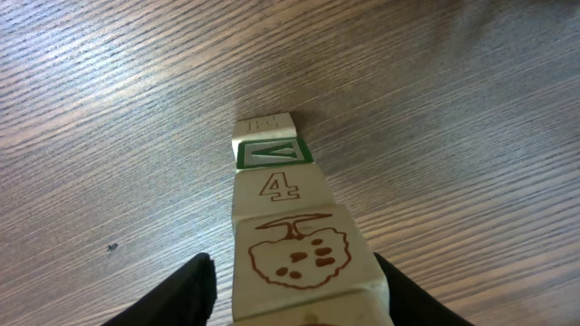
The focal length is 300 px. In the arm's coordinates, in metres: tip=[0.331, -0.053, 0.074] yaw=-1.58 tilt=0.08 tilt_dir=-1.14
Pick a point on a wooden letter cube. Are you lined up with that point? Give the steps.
Wooden letter cube: pixel (304, 257)
Spot straight below the gripper: (278, 160)
Error right in the image ~ 0.004 m
Error up in the image ~ 0.018 m, ignoring height (the point only appears below the landing spot because of the viewpoint)
Image right, in the arm's axes = (cos(yaw), sin(yaw)) = (cos(-1.58), sin(-1.58)) = (-0.009, -1.000)
Image up, in the arm's axes = (-sin(yaw), cos(yaw)) = (1.000, -0.009)
Move = error right * image right + error up * image up = 0.004 * (-0.009, -1.000) + 0.018 * (1.000, -0.009) = (0.018, -0.004) m
New position = tip + move = (0.331, -0.053) + (0.018, -0.004) = (0.349, -0.057) m
Length of the move = sqrt(0.018**2 + (-0.004)**2) = 0.018 m
Lined up (within 0.02 m)? 0.018 < 0.02, so yes
